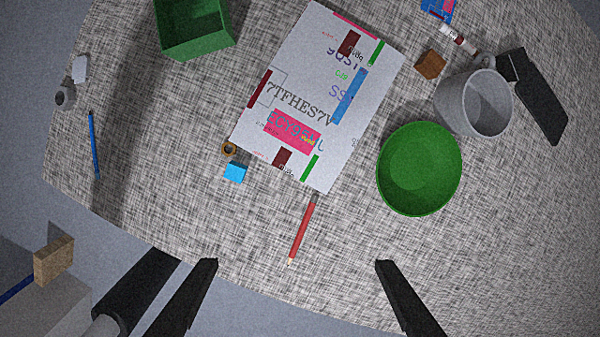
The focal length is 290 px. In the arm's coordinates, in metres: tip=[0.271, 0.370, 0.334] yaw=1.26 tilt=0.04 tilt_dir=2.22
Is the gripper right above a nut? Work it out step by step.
Nut: at (224, 149)
Spot straight below the gripper: (293, 163)
Error right in the picture ~ -0.092 m
Error up in the picture ~ 0.017 m
Picture right, in the arm's axes = (cos(yaw), sin(yaw)) = (cos(1.26), sin(1.26)) = (0.306, 0.952)
Picture up, in the arm's axes = (-sin(yaw), cos(yaw)) = (-0.952, 0.306)
Move = error right * picture right + error up * picture up = -0.092 * (0.306, 0.952) + 0.017 * (-0.952, 0.306) = (-0.044, -0.082) m
Target = tip + move = (0.271, 0.370) + (-0.044, -0.082) = (0.227, 0.288) m
Distance to move = sqrt((-0.044)**2 + (-0.082)**2) = 0.093 m
Lined up (within 0.02 m)? 0.093 >= 0.02, so no
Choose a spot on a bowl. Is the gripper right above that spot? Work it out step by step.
Bowl: at (418, 168)
Spot straight below the gripper: (293, 163)
Error right in the picture ~ 0.180 m
Error up in the picture ~ -0.008 m
Picture right, in the arm's axes = (cos(yaw), sin(yaw)) = (cos(1.26), sin(1.26)) = (0.306, 0.952)
Picture up, in the arm's axes = (-sin(yaw), cos(yaw)) = (-0.952, 0.306)
Move = error right * picture right + error up * picture up = 0.180 * (0.306, 0.952) + (-0.008) * (-0.952, 0.306) = (0.063, 0.169) m
Target = tip + move = (0.271, 0.370) + (0.063, 0.169) = (0.334, 0.539) m
Distance to move = sqrt(0.063**2 + 0.169**2) = 0.180 m
Lined up (within 0.02 m)? 0.180 >= 0.02, so no
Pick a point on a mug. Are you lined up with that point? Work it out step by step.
Mug: at (479, 101)
Spot straight below the gripper: (293, 163)
Error right in the picture ~ 0.284 m
Error up in the picture ~ 0.097 m
Picture right, in the arm's axes = (cos(yaw), sin(yaw)) = (cos(1.26), sin(1.26)) = (0.306, 0.952)
Picture up, in the arm's axes = (-sin(yaw), cos(yaw)) = (-0.952, 0.306)
Move = error right * picture right + error up * picture up = 0.284 * (0.306, 0.952) + 0.097 * (-0.952, 0.306) = (-0.005, 0.300) m
Target = tip + move = (0.271, 0.370) + (-0.005, 0.300) = (0.266, 0.670) m
Distance to move = sqrt((-0.005)**2 + 0.300**2) = 0.300 m
Lined up (within 0.02 m)? 0.300 >= 0.02, so no
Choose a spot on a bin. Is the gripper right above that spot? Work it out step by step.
Bin: at (191, 25)
Spot straight below the gripper: (293, 163)
Error right in the picture ~ -0.144 m
Error up in the picture ~ 0.191 m
Picture right, in the arm's axes = (cos(yaw), sin(yaw)) = (cos(1.26), sin(1.26)) = (0.306, 0.952)
Picture up, in the arm's axes = (-sin(yaw), cos(yaw)) = (-0.952, 0.306)
Move = error right * picture right + error up * picture up = -0.144 * (0.306, 0.952) + 0.191 * (-0.952, 0.306) = (-0.226, -0.079) m
Target = tip + move = (0.271, 0.370) + (-0.226, -0.079) = (0.045, 0.291) m
Distance to move = sqrt((-0.226)**2 + (-0.079)**2) = 0.239 m
Lined up (within 0.02 m)? 0.239 >= 0.02, so no
